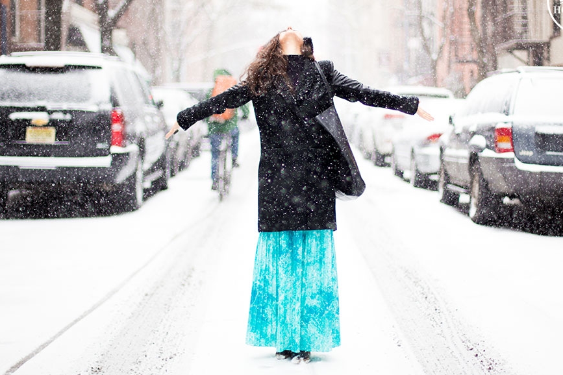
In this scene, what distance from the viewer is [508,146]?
31.8 feet

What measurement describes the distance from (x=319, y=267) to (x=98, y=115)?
256 inches

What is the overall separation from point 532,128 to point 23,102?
605 cm

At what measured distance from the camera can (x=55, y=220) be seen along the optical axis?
10622 mm

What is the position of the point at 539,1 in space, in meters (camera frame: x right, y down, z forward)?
(8.89, -6.41, 28.81)

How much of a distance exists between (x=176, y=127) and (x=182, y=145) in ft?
43.7

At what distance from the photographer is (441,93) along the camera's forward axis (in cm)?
1842

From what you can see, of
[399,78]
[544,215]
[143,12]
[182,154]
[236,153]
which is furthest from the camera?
[399,78]

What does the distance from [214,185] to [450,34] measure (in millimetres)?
33726

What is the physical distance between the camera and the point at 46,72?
409 inches

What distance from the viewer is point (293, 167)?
4507 mm

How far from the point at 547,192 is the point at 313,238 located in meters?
5.67

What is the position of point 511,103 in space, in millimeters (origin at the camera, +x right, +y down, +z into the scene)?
(2704, -989, 9847)

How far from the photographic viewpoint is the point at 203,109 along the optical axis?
4.53 meters

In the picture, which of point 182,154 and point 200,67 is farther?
point 200,67

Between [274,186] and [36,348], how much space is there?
1.72 m

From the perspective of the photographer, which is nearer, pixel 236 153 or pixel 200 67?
pixel 236 153

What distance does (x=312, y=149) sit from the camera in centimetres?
451

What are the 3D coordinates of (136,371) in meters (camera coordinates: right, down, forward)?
(-0.77, 0.98, 4.49)

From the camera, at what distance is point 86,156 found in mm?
10343

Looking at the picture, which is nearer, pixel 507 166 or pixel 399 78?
pixel 507 166

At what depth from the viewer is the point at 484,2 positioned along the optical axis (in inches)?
1280

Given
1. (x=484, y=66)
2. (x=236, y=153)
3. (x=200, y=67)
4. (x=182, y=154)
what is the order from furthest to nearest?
(x=200, y=67), (x=484, y=66), (x=182, y=154), (x=236, y=153)
